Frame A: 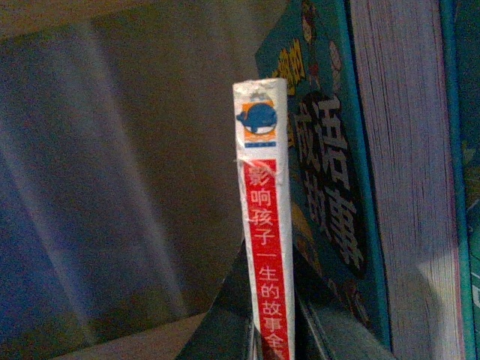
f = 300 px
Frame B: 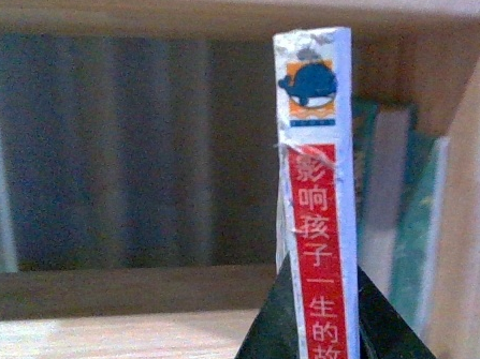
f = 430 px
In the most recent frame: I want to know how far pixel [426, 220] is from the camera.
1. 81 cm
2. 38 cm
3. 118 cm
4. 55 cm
2
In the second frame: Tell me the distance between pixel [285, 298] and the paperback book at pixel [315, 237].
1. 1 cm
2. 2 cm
2
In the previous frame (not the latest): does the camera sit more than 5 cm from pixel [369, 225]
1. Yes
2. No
1
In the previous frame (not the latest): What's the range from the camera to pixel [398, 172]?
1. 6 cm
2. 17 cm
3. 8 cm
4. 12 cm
4
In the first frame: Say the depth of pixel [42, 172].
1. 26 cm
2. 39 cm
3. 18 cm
2
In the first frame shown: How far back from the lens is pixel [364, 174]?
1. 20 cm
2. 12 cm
2
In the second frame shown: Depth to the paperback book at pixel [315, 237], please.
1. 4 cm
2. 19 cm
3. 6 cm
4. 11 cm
3
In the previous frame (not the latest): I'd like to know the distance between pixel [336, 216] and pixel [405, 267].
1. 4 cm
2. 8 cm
1
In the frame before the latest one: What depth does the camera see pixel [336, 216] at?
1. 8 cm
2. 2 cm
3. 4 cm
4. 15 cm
4
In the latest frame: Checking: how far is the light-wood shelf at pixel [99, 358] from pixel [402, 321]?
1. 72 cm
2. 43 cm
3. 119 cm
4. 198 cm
2
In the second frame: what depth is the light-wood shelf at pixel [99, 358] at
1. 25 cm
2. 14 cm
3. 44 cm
3
